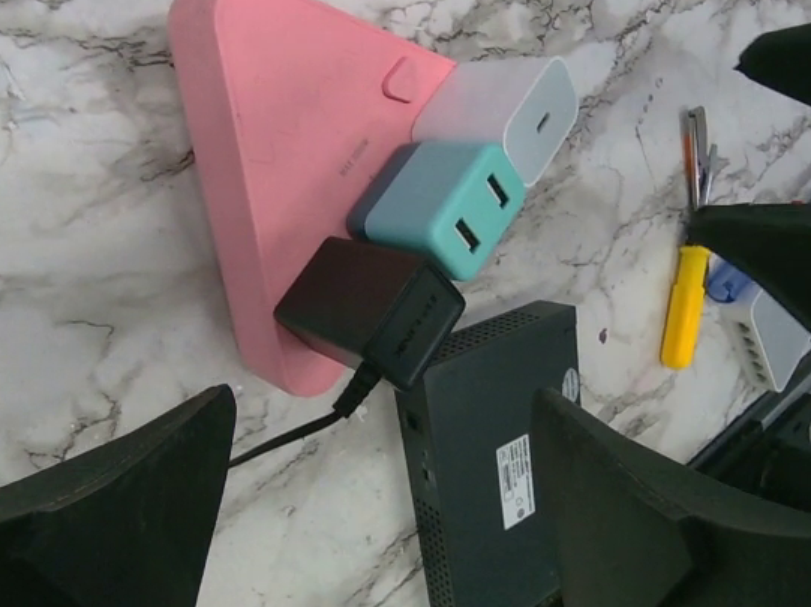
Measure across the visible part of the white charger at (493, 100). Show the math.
Actual size ≈ 4.7 cm
Endpoints: (446, 80), (567, 131)
Size in the image = √((567 − 446)² + (131 − 80)²) = 131 px
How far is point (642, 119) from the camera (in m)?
0.346
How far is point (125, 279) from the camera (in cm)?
19.8
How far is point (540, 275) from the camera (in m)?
0.316
